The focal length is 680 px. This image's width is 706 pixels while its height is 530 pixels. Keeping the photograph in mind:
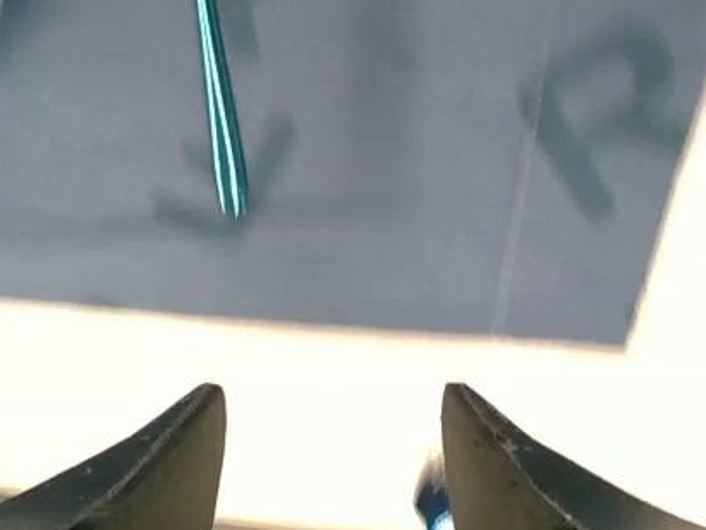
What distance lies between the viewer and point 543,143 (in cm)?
22.0

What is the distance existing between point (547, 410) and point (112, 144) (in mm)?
199

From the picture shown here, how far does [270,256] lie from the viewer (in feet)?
0.833

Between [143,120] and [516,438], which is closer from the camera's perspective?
[516,438]

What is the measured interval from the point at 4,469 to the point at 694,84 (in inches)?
13.86

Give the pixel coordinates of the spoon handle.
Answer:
(212, 90)

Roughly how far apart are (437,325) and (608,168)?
3.33 inches

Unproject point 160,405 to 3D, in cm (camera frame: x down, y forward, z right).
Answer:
(6.4, 30.2, -8.8)

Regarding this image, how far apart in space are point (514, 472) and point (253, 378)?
0.207 metres

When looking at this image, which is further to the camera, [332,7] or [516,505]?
[332,7]

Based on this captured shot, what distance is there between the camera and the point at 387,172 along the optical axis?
0.232 m

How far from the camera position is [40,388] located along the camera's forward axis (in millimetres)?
306

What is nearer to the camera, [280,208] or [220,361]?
[280,208]

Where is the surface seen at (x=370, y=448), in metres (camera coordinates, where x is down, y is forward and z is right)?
(0.084, 0.302, 0.008)

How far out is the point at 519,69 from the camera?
0.209 m

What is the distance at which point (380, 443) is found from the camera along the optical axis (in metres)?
0.299

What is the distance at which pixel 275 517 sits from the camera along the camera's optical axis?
336mm

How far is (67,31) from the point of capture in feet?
0.721
